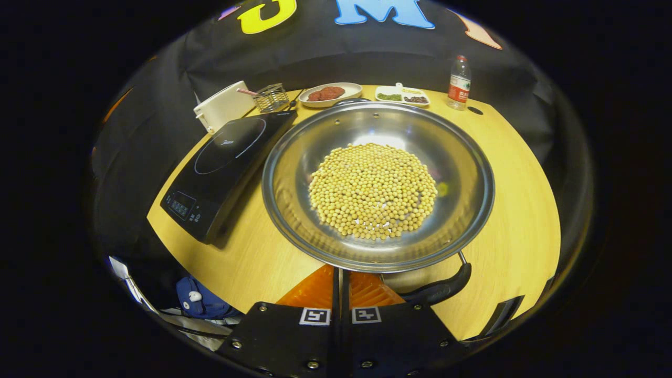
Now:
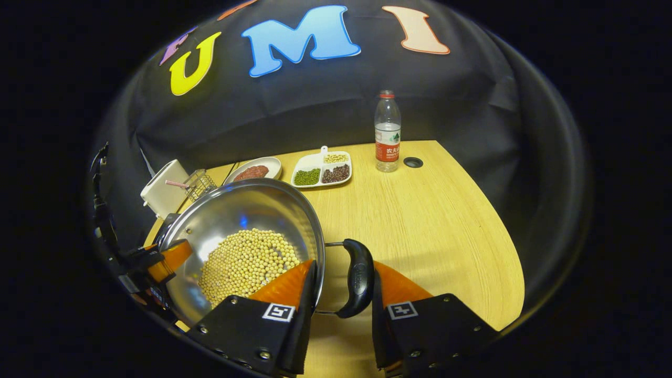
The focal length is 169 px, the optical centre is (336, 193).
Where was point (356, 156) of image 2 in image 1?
[428, 94]
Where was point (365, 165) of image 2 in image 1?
[438, 101]
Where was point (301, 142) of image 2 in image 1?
[376, 78]
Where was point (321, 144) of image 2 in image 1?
[395, 82]
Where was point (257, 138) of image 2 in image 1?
[333, 70]
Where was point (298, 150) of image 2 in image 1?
[370, 84]
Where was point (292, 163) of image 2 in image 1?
[370, 89]
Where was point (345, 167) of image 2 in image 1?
[422, 98]
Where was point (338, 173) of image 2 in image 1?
[417, 100]
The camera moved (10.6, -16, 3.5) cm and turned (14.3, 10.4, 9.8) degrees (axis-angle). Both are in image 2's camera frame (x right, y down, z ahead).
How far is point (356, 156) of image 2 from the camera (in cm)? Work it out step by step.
Same point in image 1: (428, 94)
Lens distortion: too large to triangulate
Depth by eye ~ 52.5 cm
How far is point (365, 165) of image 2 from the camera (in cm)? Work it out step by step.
Same point in image 1: (438, 101)
Lens distortion: too large to triangulate
Depth by eye ~ 47.7 cm
